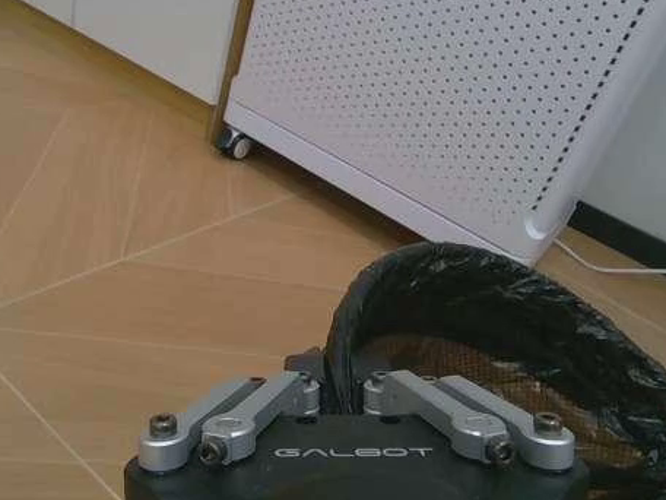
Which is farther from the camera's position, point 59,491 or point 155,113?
point 155,113

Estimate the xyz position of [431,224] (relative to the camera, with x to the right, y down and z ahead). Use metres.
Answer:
(0.141, -0.037, 0.839)

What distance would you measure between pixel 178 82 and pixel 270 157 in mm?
211

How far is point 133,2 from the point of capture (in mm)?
1016

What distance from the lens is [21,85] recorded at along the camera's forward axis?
101.0 cm

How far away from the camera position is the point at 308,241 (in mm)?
855

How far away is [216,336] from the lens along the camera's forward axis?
0.633 m

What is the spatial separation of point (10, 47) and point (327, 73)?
2.388 ft

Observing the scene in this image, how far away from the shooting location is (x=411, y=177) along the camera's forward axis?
83.5cm

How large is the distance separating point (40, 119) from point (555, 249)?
3.093 feet

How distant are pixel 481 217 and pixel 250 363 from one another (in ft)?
1.244

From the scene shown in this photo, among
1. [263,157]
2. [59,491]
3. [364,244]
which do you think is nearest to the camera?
[59,491]

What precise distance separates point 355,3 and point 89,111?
51.6cm

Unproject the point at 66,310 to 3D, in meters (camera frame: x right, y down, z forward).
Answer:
(-0.280, 0.064, 0.594)

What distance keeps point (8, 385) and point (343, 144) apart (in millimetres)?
563

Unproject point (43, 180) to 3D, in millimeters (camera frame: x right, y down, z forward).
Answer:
(-403, -96, 779)

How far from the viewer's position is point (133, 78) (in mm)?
1185

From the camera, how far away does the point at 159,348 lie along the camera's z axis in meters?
0.593

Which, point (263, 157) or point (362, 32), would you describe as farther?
point (263, 157)

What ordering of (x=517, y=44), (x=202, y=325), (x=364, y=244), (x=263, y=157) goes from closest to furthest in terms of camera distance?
(x=202, y=325) < (x=517, y=44) < (x=364, y=244) < (x=263, y=157)

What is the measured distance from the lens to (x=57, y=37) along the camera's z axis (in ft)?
4.114

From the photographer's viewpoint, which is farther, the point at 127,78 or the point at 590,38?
the point at 127,78

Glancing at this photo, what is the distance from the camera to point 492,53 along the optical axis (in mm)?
721
